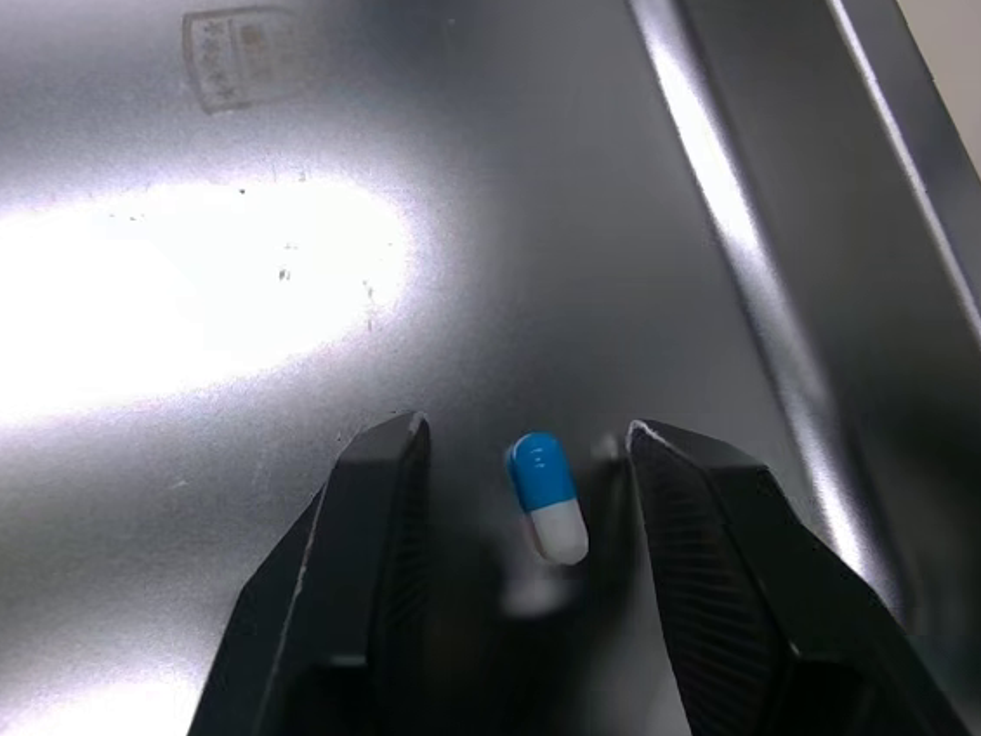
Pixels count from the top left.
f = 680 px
How long is the blue-white capsule at pixel (539,471) in reality, in millimetres?
20
Teleop here, how wide is the small stamp at pixel (238,51) so I can set the jaws, in millimetres?
18
i need the depth for the small stamp at pixel (238,51)
[millimetres]
114
